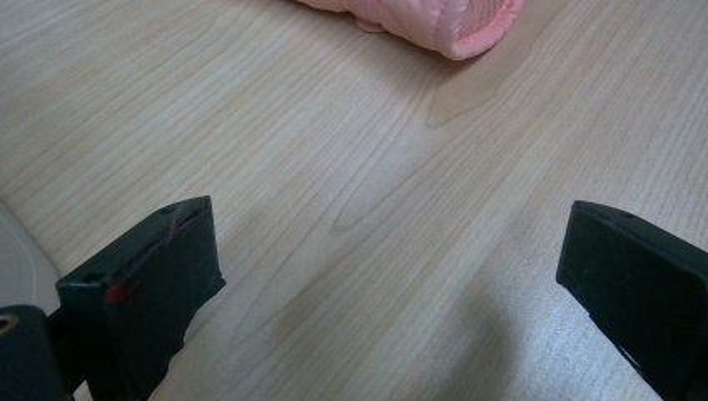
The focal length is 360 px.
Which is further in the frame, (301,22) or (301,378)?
(301,22)

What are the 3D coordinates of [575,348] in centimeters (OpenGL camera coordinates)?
(6.6, -4.4, -10.6)

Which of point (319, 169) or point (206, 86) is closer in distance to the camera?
point (319, 169)

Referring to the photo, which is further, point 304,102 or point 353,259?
point 304,102

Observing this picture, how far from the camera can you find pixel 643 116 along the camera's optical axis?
0.145 meters

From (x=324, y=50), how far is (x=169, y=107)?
77mm

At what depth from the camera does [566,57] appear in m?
0.163

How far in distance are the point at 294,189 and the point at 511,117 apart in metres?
0.093

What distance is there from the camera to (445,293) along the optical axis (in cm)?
11.6

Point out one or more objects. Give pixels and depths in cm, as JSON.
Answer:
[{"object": "grey-fingered glove", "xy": [433, 20], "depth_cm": 14.3}]

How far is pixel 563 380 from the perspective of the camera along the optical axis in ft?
0.337

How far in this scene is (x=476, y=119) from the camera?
149 mm

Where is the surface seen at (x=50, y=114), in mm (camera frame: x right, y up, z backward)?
(-140, 40, -166)

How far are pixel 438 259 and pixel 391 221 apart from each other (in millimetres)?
21

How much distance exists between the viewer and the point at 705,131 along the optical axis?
14.0cm

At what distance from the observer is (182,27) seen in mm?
190

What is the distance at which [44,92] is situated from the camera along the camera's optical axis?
0.173m

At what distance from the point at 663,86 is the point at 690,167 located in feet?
0.136
